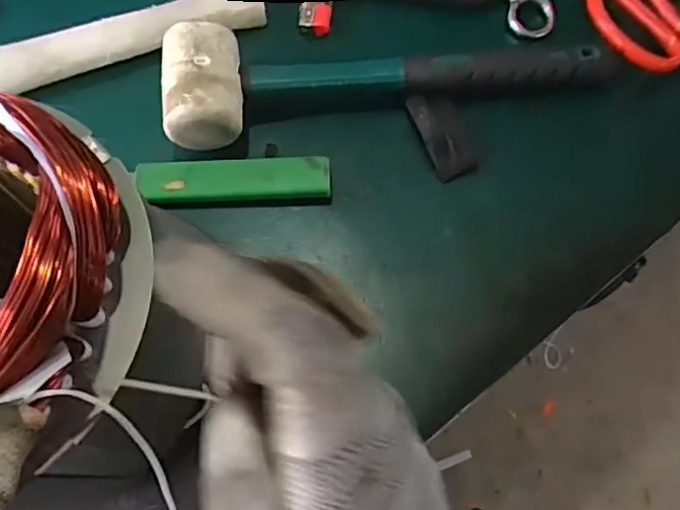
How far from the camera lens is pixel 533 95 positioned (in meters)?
0.393

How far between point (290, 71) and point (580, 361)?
922mm

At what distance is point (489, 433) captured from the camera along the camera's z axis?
1.024 meters

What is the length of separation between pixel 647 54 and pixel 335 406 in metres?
0.357

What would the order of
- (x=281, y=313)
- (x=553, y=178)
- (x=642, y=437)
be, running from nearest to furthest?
(x=281, y=313), (x=553, y=178), (x=642, y=437)

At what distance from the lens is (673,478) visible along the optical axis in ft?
3.400

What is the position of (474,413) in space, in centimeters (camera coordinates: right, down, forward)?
(22.7, 26.7, 103.9)

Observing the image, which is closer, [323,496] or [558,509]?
[323,496]

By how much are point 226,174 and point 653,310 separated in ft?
2.877

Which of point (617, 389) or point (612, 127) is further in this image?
point (617, 389)

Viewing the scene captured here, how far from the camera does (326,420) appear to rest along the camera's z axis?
14.7cm

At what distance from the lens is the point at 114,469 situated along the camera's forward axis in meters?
0.229

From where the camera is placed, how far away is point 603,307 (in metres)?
1.079

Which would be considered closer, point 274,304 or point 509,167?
point 274,304

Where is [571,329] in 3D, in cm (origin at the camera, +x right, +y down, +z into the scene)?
(38.0, 12.2, 101.0)

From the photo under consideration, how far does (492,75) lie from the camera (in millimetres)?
386

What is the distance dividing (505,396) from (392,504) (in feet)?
3.071

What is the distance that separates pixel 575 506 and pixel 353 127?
0.808 metres

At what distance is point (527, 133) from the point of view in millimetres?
393

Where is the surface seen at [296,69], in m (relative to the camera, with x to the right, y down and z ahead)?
(-0.028, -0.116, 0.386)

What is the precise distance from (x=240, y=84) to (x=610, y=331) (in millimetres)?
913

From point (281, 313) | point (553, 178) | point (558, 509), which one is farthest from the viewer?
point (558, 509)

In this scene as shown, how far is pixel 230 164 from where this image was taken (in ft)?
1.252
